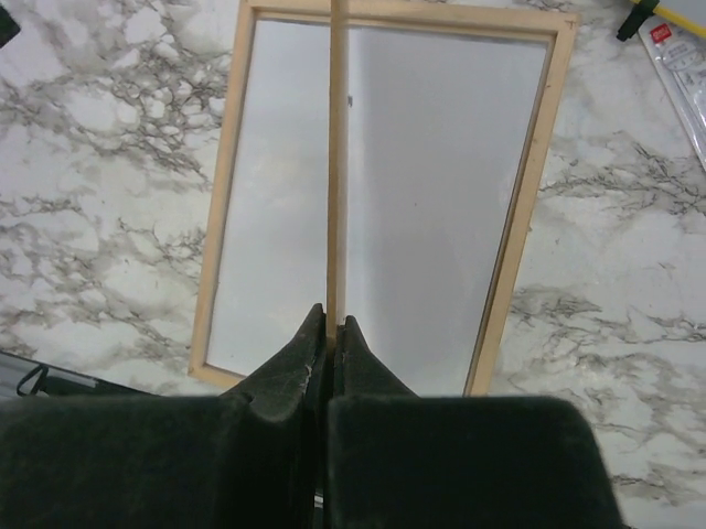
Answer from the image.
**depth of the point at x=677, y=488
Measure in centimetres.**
40.5

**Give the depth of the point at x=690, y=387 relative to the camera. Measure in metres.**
0.394

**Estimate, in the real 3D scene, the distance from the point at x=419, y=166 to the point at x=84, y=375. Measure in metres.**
0.527

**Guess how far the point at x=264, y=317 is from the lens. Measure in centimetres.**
50.4

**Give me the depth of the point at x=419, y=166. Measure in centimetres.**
43.7

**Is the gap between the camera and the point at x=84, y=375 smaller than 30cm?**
nope

